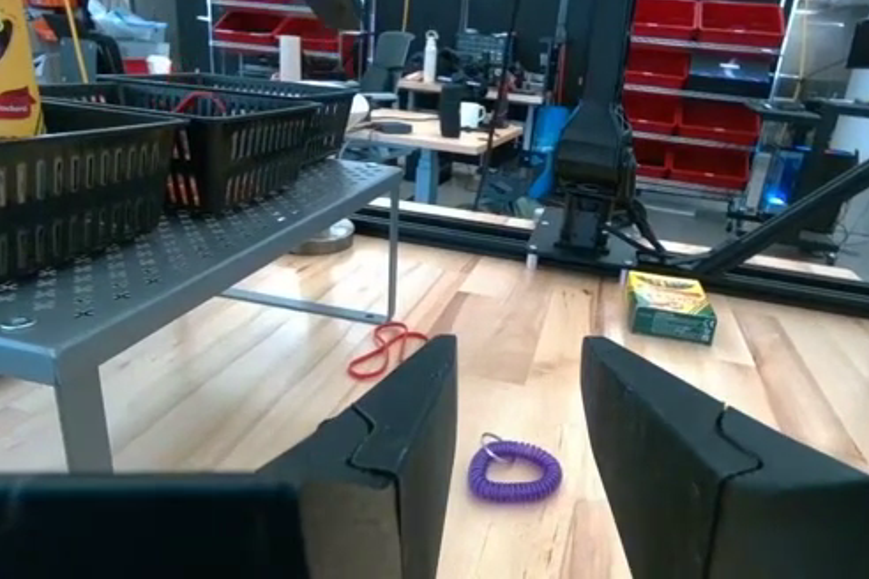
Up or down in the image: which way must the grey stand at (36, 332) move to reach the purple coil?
down

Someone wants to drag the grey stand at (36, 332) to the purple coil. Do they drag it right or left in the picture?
right

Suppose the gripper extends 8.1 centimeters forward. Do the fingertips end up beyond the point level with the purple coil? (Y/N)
N

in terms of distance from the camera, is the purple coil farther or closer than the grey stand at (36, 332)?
farther

